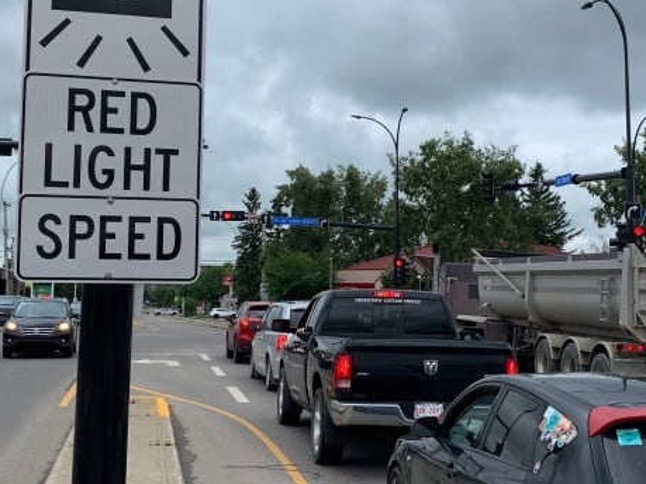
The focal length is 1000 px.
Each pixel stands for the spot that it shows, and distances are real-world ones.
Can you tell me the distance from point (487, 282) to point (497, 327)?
1.16m

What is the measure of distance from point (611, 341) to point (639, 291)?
1616 mm

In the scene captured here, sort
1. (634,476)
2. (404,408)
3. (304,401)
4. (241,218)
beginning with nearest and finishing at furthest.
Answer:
(634,476), (404,408), (304,401), (241,218)

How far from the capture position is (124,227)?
3.13 m

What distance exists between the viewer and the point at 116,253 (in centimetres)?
313

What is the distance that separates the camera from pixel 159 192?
3.16 metres

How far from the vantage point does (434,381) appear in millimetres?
10318

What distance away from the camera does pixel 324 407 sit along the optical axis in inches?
423

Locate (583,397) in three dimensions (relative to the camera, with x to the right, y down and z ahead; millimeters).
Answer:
(1346, 804, 5115)

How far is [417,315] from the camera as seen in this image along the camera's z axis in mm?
12819

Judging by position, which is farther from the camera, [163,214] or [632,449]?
[632,449]

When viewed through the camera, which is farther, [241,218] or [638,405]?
[241,218]

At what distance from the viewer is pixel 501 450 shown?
555cm

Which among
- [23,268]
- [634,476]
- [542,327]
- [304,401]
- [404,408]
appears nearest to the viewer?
[23,268]

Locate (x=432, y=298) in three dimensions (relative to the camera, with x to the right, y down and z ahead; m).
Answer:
(1.44, 0.74, 12.98)

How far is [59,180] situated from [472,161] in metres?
57.9

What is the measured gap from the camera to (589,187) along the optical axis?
62.4 m

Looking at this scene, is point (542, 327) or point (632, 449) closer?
point (632, 449)

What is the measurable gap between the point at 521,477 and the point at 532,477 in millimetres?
109

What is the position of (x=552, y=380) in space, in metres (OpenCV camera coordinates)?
(1.32, 0.79, 5.68)

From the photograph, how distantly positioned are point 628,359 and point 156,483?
11073 millimetres

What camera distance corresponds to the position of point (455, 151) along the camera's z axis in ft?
198

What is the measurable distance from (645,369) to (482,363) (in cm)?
860
